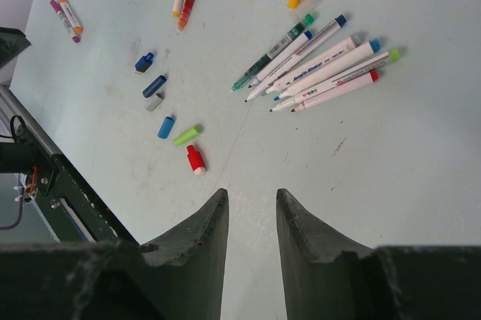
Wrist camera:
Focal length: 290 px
**Question:** If you number the objects in this photo along a horizontal line so that the green cap @ <395, 55> gets a smaller number than the blue cap @ <168, 120>, do you start counting from the left or right?
[A] left
[B] right
**Answer:** [B]

**Question:** Sweeping the green cap @ <395, 55> away from the blue cap @ <168, 120> means moving it which way in the image, right or left?
[A] right
[B] left
**Answer:** [A]

**Question:** If the blue cap @ <168, 120> were put where the green cap @ <395, 55> is and the green cap @ <395, 55> where the blue cap @ <168, 120> is, would the green cap @ <395, 55> be moving away from the camera?
[A] no
[B] yes
**Answer:** [B]

